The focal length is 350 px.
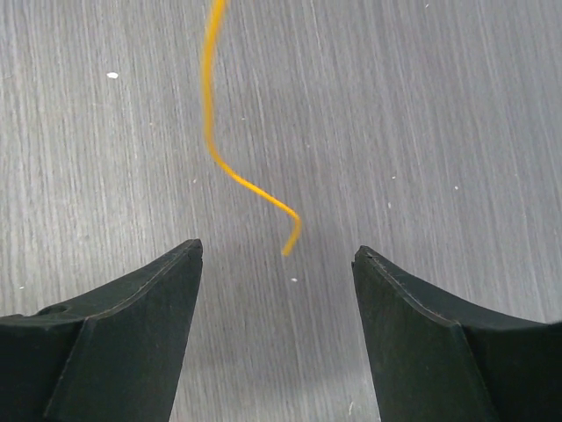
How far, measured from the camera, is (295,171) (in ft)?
0.78

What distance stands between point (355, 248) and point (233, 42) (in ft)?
0.55

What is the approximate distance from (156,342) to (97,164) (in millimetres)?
145

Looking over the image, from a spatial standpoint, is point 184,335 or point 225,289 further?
point 225,289

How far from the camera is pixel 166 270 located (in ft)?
0.36

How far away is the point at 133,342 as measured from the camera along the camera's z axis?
0.276ft

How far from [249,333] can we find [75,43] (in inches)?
8.23

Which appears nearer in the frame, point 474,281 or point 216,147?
point 216,147

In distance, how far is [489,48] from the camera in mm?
299

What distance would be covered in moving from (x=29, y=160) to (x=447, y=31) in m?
0.32

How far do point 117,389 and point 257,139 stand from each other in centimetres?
18.1

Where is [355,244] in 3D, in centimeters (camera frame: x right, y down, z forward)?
(5.2, 2.4, 24.5)

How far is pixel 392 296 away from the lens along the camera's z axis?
9.9 cm

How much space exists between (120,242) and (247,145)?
0.10m

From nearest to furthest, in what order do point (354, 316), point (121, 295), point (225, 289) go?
point (121, 295) → point (225, 289) → point (354, 316)

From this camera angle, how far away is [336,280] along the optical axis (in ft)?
0.78

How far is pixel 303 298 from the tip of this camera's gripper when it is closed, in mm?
93

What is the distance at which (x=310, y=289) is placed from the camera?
23.3 cm

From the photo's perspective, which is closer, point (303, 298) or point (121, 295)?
point (121, 295)

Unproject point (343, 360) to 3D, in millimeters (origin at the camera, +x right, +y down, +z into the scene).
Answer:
(42, 103, 234)

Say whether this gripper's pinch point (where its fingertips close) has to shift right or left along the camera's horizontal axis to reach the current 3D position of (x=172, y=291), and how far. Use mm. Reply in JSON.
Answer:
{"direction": "left", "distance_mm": 33}

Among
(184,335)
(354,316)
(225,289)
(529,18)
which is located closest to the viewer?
(184,335)

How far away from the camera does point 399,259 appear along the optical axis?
0.25m

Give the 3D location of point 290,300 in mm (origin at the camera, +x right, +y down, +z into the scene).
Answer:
(5, 59, 228)

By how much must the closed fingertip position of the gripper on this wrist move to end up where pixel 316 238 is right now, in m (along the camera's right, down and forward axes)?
(0.026, 0.001, 0.088)

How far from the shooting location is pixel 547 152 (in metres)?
0.31

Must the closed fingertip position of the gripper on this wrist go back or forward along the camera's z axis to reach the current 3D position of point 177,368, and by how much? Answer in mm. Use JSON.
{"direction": "back", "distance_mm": 29}
